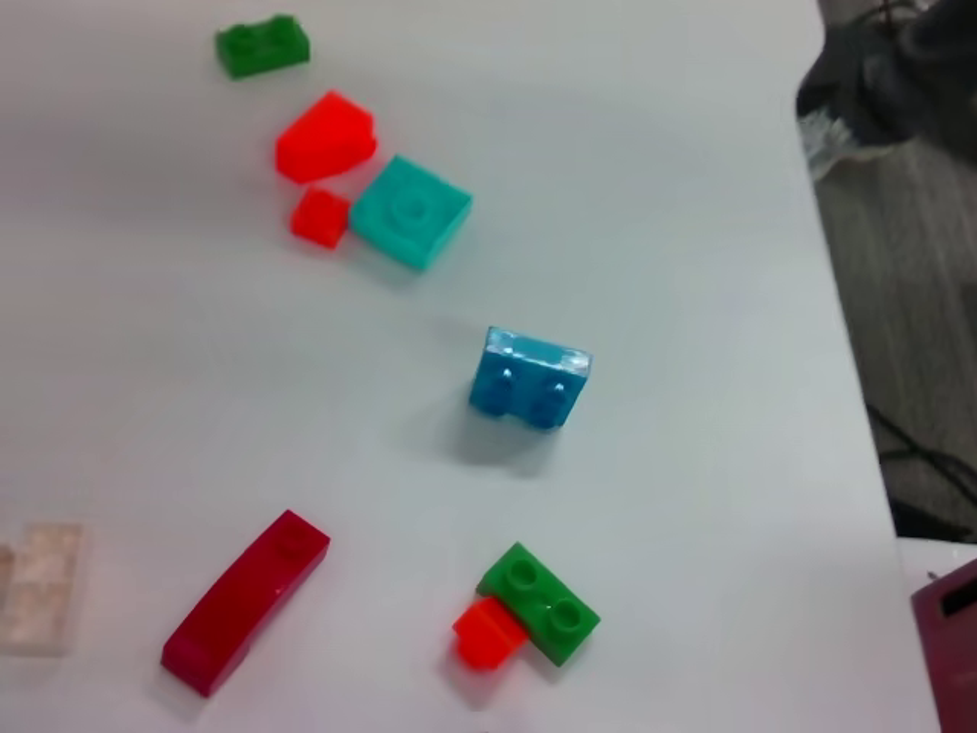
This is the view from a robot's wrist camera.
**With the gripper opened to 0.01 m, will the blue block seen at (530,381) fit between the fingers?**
no

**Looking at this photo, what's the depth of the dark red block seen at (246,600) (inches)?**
~9.4 in

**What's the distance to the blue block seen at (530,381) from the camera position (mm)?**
~274 mm

